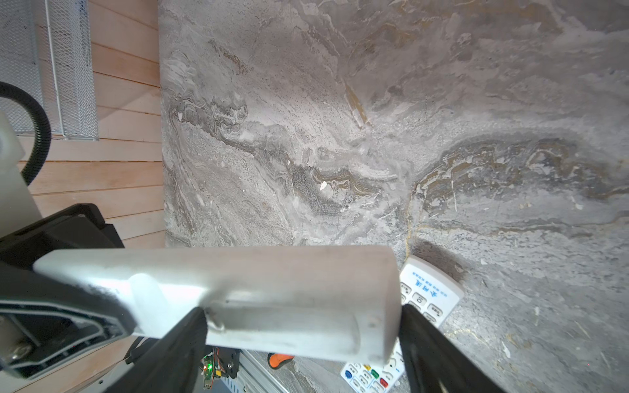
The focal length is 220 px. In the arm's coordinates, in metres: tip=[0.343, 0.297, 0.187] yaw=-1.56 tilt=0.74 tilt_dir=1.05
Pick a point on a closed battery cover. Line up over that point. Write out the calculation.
Closed battery cover: pixel (282, 327)
Going straight down, the gripper lands at: (297, 318)
Error right in the image ≈ 0.003 m
Error up in the image ≈ 0.004 m
Image right, in the arm's axes = (cos(yaw), sin(yaw)) = (cos(-1.56), sin(-1.56)) = (0.011, -1.000)
Image up, in the arm's axes = (-sin(yaw), cos(yaw)) = (1.000, 0.011)
Move = error right * image right + error up * image up = 0.003 * (0.011, -1.000) + 0.004 * (1.000, 0.011) = (0.004, -0.003) m
Goal = tip + move = (0.343, 0.297) + (0.004, -0.003) = (0.347, 0.294) m
Length of the move = sqrt(0.004^2 + (-0.003)^2) = 0.005 m
Lined up before the move (within 0.02 m)? 0.005 < 0.02, so yes
